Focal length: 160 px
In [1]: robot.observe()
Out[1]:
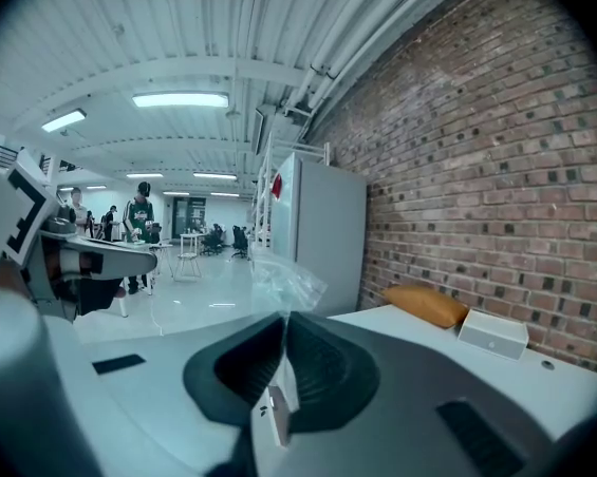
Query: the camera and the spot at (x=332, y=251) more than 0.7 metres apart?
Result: yes
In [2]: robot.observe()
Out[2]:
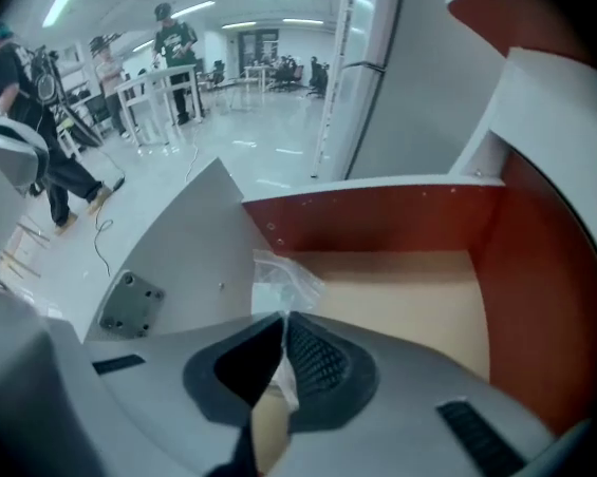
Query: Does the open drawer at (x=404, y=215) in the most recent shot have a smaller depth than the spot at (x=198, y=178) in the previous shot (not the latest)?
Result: yes
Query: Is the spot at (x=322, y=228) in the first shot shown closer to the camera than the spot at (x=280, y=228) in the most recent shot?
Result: no
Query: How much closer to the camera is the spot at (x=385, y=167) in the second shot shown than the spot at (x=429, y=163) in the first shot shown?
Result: 0.2 metres
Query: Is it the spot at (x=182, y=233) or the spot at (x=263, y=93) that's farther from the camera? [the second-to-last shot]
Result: the spot at (x=182, y=233)
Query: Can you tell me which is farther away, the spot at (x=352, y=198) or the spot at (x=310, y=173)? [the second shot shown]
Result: the spot at (x=310, y=173)
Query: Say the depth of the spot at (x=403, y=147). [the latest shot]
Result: 0.4 metres
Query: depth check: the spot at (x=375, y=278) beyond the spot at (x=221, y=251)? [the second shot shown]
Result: yes
